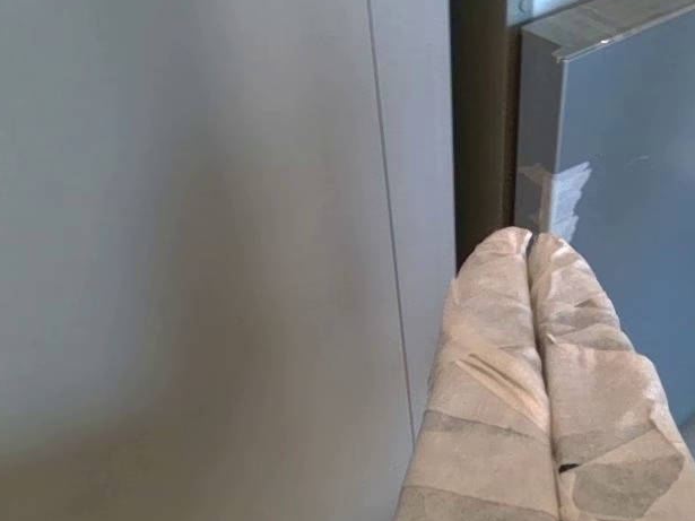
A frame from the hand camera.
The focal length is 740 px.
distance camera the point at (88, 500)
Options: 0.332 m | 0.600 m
0.600 m
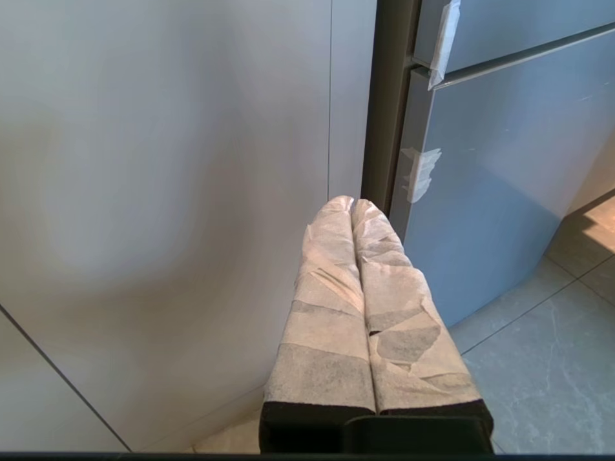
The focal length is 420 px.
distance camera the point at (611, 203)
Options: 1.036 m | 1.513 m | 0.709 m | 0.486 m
1.513 m
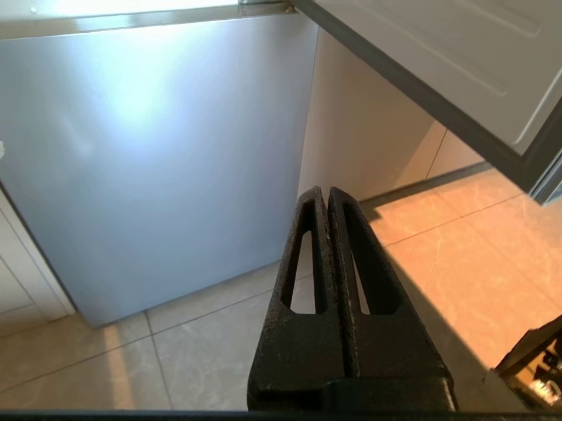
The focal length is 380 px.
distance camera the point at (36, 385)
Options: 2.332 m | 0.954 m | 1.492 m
0.954 m
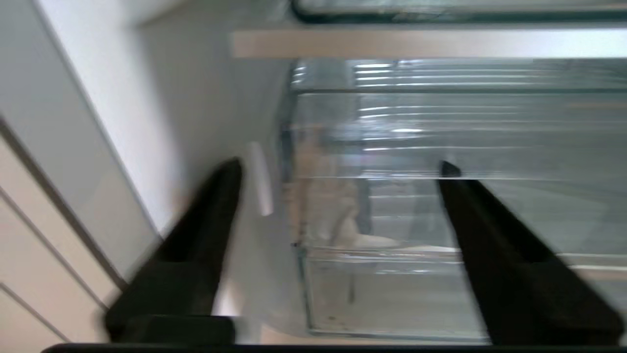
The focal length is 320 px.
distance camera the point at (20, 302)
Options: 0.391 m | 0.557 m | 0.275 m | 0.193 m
0.193 m
